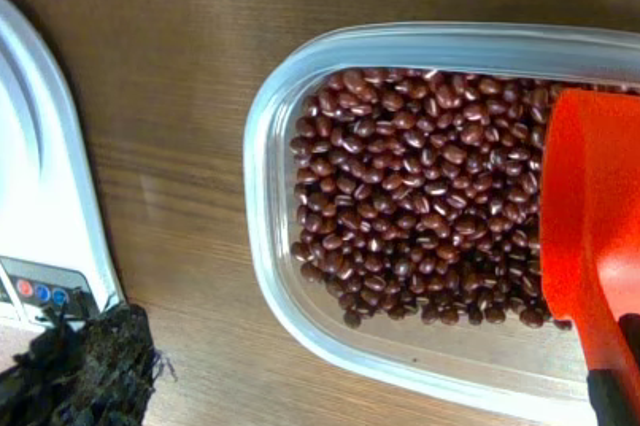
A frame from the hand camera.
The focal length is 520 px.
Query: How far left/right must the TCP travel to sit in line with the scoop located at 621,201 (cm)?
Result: right 5.2
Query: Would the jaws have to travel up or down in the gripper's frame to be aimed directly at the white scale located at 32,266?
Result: down
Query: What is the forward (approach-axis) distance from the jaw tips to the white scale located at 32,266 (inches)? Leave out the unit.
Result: 6.6
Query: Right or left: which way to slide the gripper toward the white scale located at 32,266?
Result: left
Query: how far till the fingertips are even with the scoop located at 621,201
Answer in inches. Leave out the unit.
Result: 1.0
